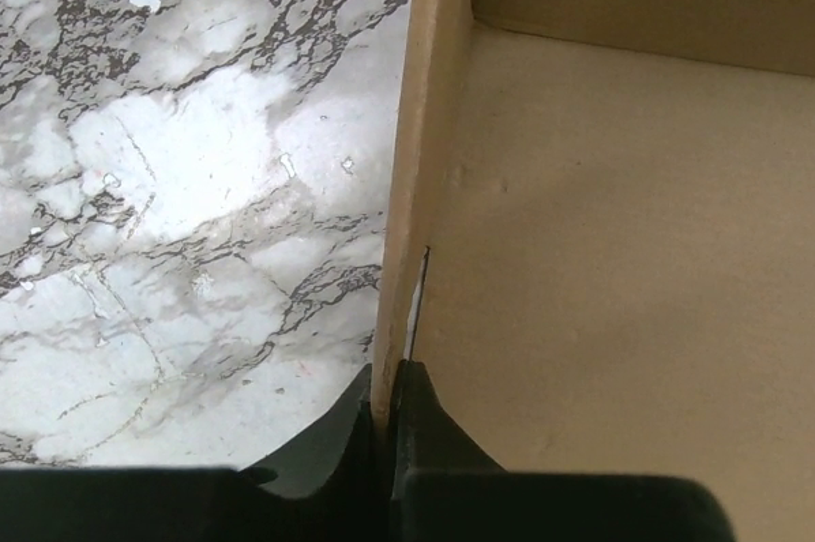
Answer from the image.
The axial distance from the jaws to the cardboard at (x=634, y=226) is 3.8 cm.
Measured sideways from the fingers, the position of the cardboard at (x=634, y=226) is 7.3 cm to the right.
